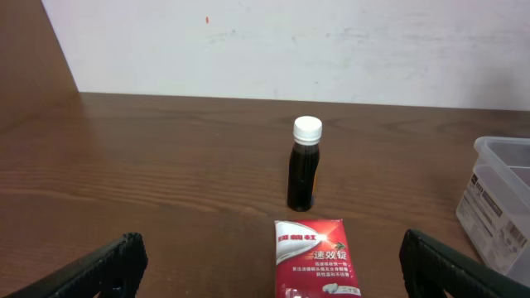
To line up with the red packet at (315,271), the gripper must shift right.
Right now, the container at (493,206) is 26 cm from the gripper tips.
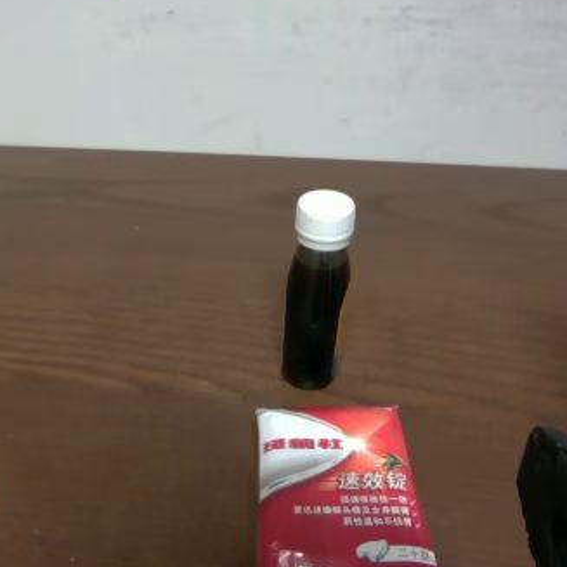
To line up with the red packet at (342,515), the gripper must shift right.
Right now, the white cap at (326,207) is 20 cm from the gripper tips.
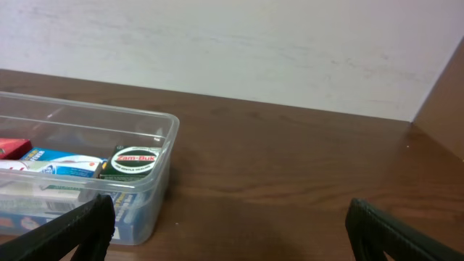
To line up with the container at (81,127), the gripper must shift left.
